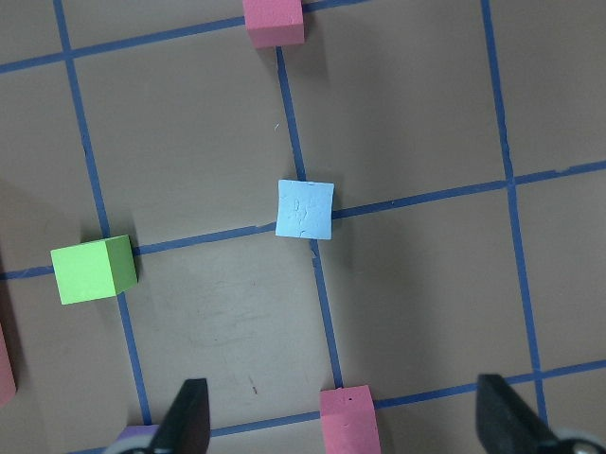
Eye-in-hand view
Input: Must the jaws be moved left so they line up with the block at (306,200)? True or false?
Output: True
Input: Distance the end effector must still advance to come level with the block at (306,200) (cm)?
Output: 31.3 centimeters or so.
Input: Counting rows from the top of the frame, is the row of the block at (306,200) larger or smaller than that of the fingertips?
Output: The row number is smaller for the block at (306,200).
